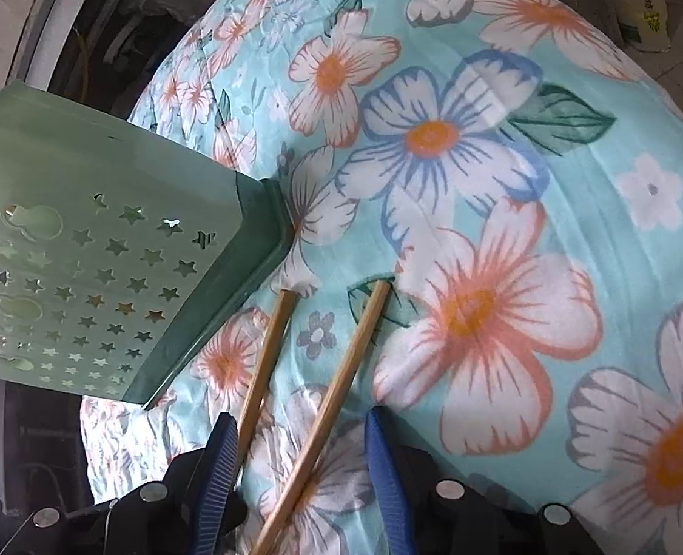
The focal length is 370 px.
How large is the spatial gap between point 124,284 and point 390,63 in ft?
0.49

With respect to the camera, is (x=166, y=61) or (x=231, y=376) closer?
(x=231, y=376)

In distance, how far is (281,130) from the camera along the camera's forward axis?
0.589 ft

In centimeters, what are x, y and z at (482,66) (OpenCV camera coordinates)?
(4.6, -6.8, 9.9)

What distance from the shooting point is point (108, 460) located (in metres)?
0.28

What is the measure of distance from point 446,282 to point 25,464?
56.26 inches

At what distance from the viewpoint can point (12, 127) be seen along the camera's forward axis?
85 mm

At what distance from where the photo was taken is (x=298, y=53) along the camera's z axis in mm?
170

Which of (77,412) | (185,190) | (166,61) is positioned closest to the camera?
(185,190)

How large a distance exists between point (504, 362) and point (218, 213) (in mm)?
117

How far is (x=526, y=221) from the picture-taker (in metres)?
0.09

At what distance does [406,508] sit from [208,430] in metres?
0.13

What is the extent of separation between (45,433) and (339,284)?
57.59 inches

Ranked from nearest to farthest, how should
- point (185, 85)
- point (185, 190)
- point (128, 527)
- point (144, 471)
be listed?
1. point (128, 527)
2. point (185, 190)
3. point (144, 471)
4. point (185, 85)

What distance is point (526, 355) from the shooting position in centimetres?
8.4

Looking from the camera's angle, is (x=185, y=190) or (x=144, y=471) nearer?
(x=185, y=190)

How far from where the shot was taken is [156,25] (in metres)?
0.61

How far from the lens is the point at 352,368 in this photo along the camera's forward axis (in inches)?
4.68

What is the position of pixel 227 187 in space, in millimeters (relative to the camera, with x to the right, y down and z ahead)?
(-50, -42, 160)

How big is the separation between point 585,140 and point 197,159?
15.3cm

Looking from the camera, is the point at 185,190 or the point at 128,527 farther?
the point at 185,190

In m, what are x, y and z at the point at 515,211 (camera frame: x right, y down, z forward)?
(0.047, -0.019, 0.092)

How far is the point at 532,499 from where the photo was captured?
71 mm
